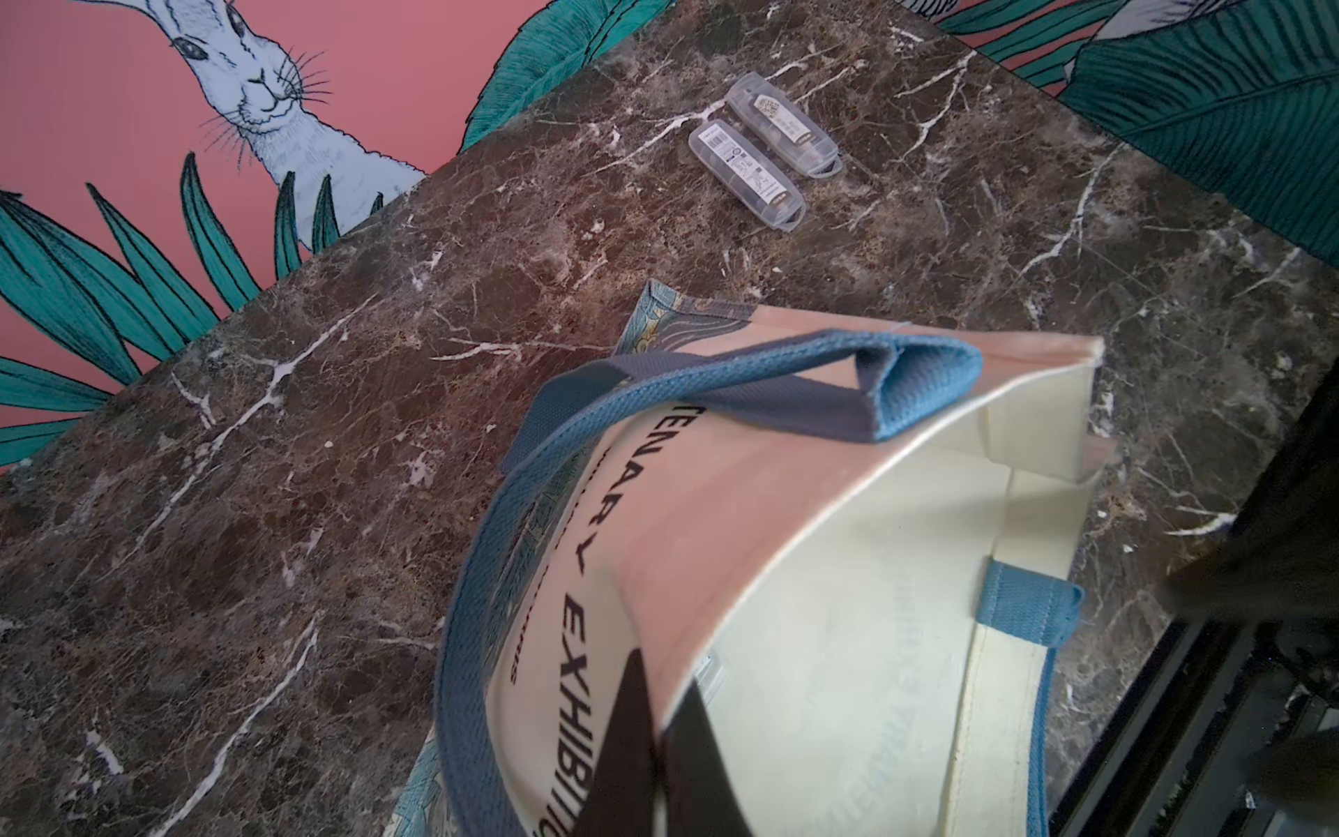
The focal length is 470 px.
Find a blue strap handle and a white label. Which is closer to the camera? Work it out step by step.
Blue strap handle: at (913, 373), depth ≈ 10.2 cm
White label: at (727, 149), depth ≈ 46.6 cm
Comparison: 10.2 < 46.6
Closer to the camera: blue strap handle
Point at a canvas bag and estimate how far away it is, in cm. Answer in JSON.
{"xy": [774, 448], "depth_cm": 10.6}
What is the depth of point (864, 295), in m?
0.430
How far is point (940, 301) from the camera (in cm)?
42.6
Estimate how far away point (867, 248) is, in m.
0.446
